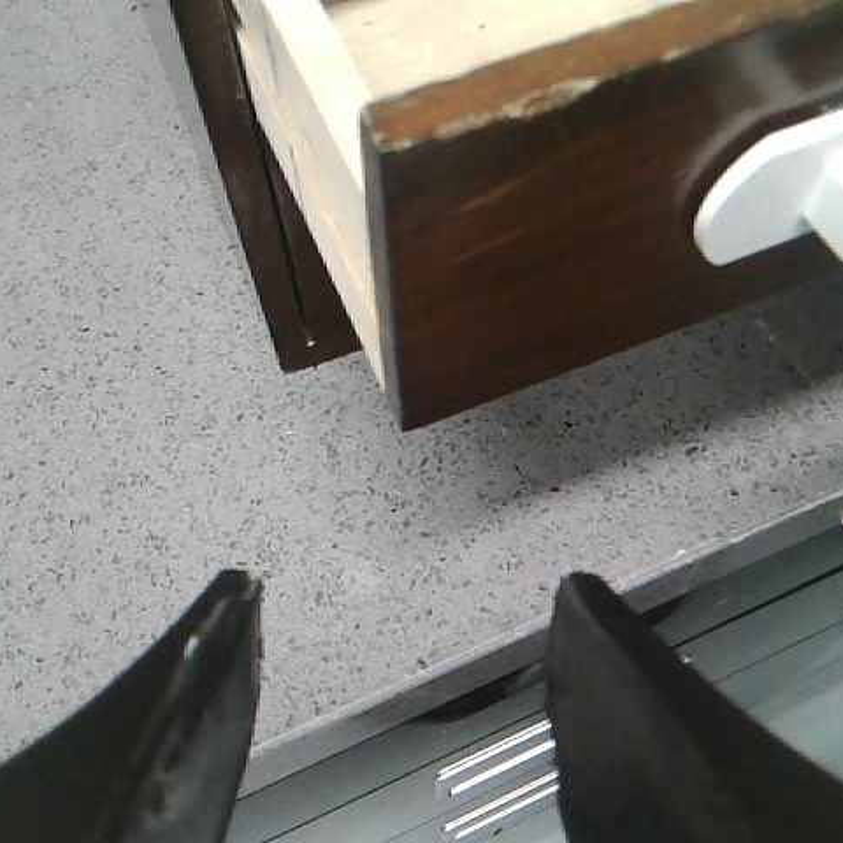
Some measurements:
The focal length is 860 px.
**Find the gripper displacement, left-right and up-down in the camera view, that aligns it with the drawer @ <545, 264>. In meters, please.**
0.024 right / 0.041 up

**Along the approach axis only, how far from the fingertips to the drawer @ <545, 264> (meters)? Number only.**
0.041

